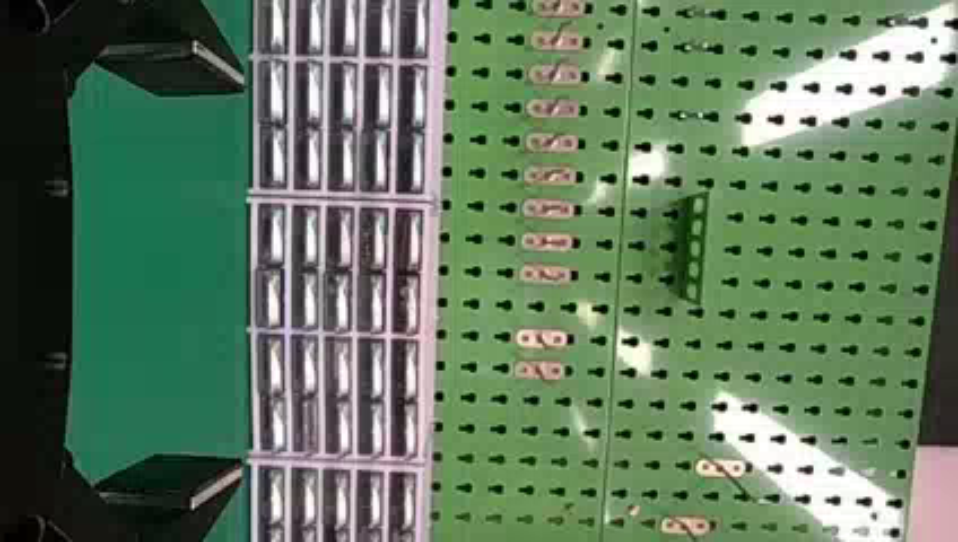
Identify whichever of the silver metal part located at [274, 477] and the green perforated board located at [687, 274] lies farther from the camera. The green perforated board.
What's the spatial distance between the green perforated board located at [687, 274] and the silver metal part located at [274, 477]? 633 millimeters.
